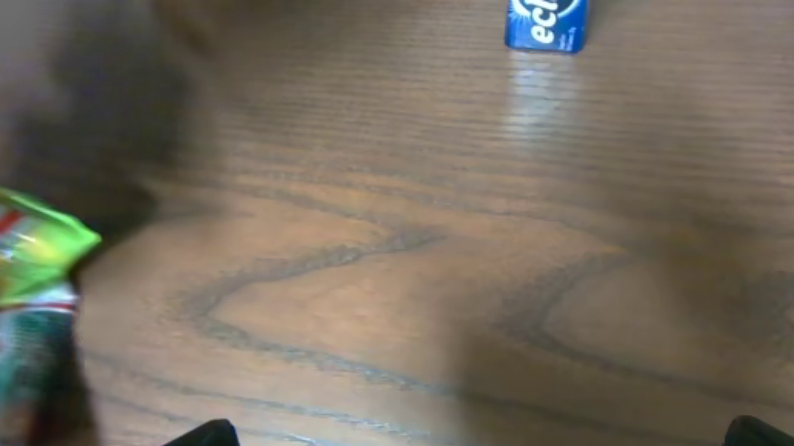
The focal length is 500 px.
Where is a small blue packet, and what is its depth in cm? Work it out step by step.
Position in the image: (559, 29)
Opposite edges: (507, 26), (585, 26)
Apparent size = 585 - 507 = 78 px
Real size: about 3.7 cm
Depth = focal length * real size / apparent size = 500 * 3.7 / 78 = 23.7 cm
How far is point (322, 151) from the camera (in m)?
0.234
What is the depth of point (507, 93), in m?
0.239
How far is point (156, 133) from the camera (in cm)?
24.3
